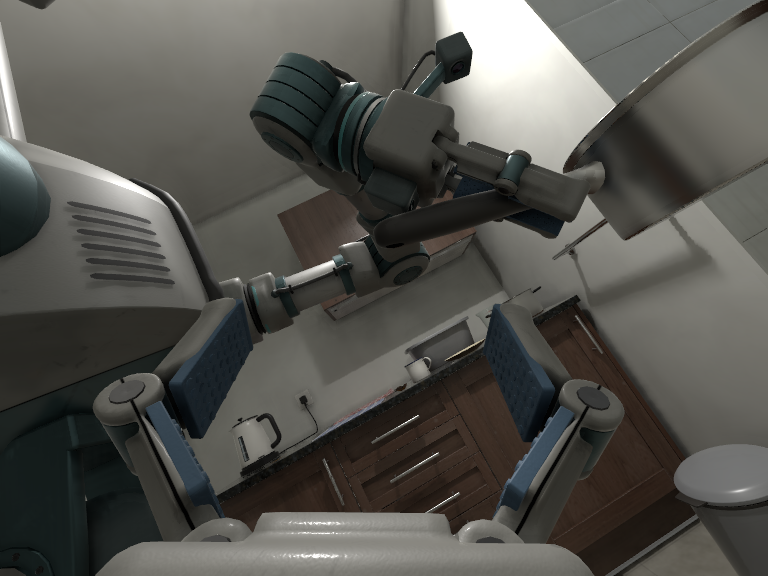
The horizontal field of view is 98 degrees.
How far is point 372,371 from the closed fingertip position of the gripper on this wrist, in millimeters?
1823

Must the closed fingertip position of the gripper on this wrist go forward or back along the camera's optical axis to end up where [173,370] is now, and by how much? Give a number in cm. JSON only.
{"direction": "back", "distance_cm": 4.0}

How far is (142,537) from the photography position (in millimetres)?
218

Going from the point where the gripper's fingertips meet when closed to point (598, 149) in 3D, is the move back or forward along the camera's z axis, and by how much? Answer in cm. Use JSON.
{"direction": "forward", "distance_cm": 8.2}

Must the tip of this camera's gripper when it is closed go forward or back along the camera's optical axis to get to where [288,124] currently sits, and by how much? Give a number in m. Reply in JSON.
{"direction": "forward", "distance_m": 0.119}

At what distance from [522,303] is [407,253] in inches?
42.72

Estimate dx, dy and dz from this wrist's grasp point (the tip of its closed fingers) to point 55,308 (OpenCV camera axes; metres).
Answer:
(-0.178, -0.004, 0.051)

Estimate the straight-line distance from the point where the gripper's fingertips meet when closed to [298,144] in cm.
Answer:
19.6

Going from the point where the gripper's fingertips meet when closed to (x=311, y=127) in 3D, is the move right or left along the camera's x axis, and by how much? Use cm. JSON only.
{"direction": "left", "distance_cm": 5.1}

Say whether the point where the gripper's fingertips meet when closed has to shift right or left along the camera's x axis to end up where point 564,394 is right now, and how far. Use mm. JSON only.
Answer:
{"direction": "right", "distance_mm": 55}

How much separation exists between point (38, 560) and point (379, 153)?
1.000 feet

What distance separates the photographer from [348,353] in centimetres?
192.7

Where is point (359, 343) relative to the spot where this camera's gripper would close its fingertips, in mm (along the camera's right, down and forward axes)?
(-137, 309, 1806)

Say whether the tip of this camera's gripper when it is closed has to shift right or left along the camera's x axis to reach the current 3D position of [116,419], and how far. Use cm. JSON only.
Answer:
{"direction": "left", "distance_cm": 5.9}

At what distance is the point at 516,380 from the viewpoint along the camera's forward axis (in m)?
0.11

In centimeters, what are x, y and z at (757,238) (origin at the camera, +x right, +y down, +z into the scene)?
(86.1, -11.4, 76.6)

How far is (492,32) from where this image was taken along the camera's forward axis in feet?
3.73

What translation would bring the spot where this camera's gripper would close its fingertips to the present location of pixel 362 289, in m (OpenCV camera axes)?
(-0.029, -0.013, 0.414)

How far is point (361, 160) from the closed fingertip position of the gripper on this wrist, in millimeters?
157

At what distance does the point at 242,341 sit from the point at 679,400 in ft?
5.03
